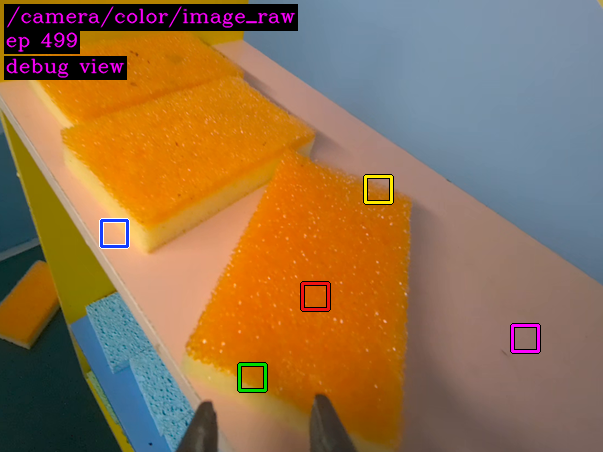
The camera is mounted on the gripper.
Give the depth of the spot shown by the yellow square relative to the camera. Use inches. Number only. 7.6
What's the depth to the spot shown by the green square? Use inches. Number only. 4.6
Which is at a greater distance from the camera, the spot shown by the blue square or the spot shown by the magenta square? spot shown by the magenta square
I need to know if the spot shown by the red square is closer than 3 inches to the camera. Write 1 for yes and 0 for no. 0
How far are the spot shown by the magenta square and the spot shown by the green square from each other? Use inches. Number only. 5.1
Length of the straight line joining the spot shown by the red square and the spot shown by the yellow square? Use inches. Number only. 3.0
